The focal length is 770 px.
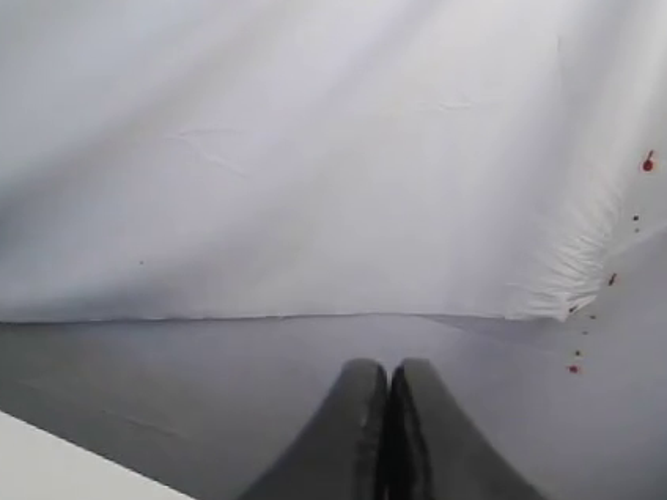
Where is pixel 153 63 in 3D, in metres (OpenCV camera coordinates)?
(-0.217, -0.225, 0.951)

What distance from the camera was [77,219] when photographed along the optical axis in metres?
1.036

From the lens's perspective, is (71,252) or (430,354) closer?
(430,354)

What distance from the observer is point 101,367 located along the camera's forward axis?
1.092 meters

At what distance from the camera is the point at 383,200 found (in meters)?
0.922

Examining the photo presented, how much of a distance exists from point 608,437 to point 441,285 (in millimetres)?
277

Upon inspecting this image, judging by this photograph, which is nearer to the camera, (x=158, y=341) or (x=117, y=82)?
(x=117, y=82)

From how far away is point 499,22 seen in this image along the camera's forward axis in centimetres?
84.3

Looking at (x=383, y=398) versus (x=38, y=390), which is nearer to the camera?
(x=383, y=398)

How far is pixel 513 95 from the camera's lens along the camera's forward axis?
0.855m

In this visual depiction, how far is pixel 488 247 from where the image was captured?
2.938 ft

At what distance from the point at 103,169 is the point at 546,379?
61.7 cm

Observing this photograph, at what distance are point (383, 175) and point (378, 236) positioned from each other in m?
0.075

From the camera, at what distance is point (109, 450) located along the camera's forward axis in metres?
1.125

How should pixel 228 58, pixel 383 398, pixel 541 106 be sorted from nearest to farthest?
pixel 383 398
pixel 541 106
pixel 228 58

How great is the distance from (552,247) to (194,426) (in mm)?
542

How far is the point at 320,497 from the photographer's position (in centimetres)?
7.7

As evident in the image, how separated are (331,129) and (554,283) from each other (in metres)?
0.317

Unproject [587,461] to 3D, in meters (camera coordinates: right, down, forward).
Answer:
(0.313, 0.261, 0.946)

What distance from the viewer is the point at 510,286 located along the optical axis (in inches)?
35.29

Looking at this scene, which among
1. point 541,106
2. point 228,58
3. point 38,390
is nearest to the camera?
point 541,106

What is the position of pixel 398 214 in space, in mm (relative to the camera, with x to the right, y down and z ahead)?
(78, -42, 921)

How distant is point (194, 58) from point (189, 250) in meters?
0.239
